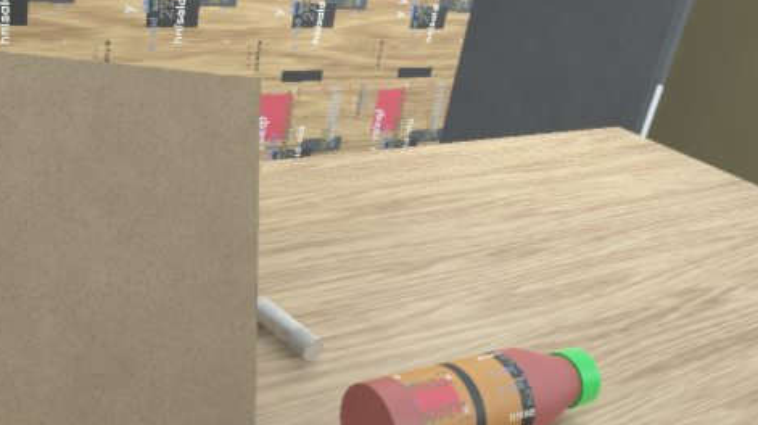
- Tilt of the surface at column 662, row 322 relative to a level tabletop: 0 degrees
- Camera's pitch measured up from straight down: 67 degrees
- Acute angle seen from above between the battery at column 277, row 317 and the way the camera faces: 50 degrees
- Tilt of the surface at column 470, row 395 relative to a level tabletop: 33 degrees
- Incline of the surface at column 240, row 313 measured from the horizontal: 48 degrees
